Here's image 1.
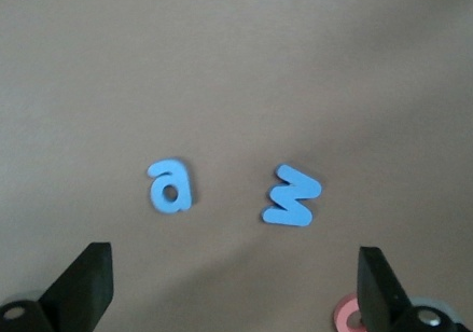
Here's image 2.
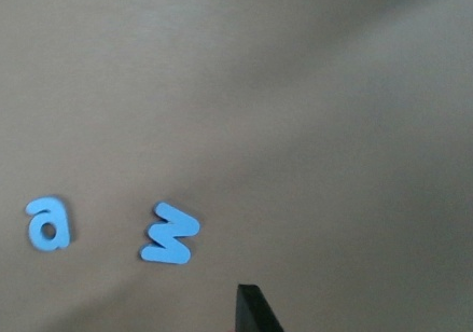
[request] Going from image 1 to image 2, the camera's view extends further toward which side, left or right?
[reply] right
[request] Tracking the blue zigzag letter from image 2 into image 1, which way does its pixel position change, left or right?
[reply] right
